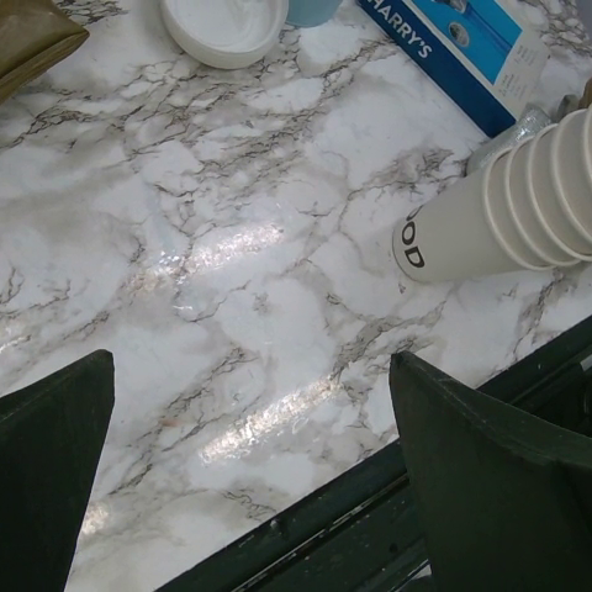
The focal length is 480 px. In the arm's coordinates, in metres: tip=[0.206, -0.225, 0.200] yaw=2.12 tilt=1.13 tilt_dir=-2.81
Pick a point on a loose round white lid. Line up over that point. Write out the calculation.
Loose round white lid: at (223, 25)
Where the gripper would land: (145, 384)
Gap right in the picture ~ 0.037 m
Gap up in the picture ~ 0.260 m
Picture right, in the arm's axes = (cos(yaw), sin(yaw)) = (cos(2.12), sin(2.12)) = (-0.522, 0.853)
Picture up, in the arm's axes = (-sin(yaw), cos(yaw)) = (-0.853, -0.522)
Move = gap right * picture right + gap up * picture up = 0.037 * (-0.522, 0.853) + 0.260 * (-0.853, -0.522) = (-0.241, -0.104) m
Goal = tip + move = (0.206, -0.225) + (-0.241, -0.104) = (-0.035, -0.329) m
Distance to move = sqrt((-0.241)**2 + (-0.104)**2) = 0.262 m
Lined up already (within 0.02 m)? 0.262 >= 0.02, so no
